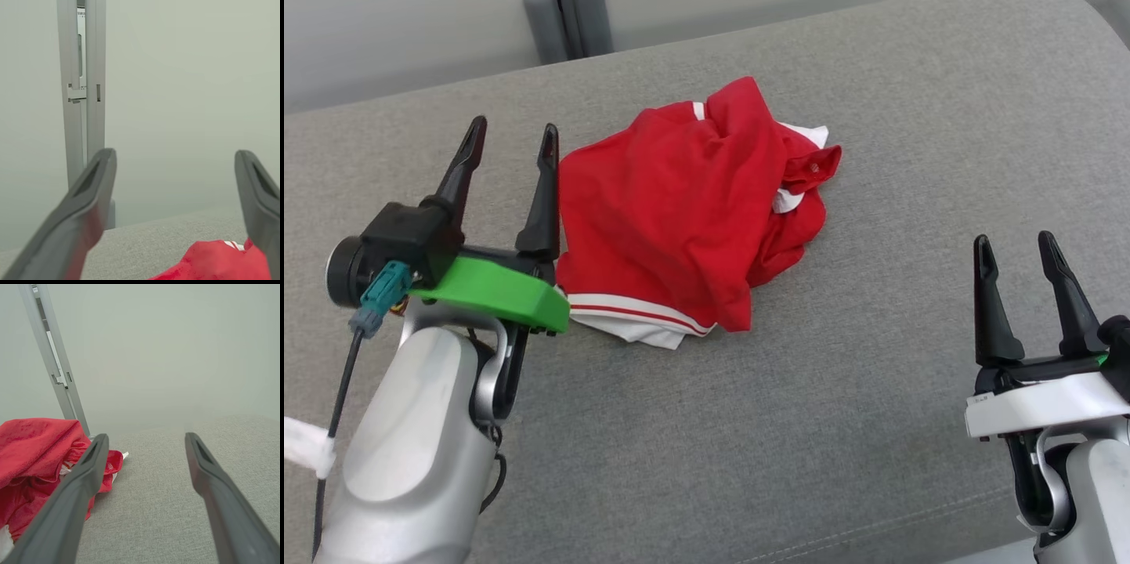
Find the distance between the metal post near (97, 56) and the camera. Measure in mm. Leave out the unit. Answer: 571
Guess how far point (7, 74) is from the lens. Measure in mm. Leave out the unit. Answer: 531
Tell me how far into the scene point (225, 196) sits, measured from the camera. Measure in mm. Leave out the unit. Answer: 808
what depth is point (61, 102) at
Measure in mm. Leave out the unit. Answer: 577
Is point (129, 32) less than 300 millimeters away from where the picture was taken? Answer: No
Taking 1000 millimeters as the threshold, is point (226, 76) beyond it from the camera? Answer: No
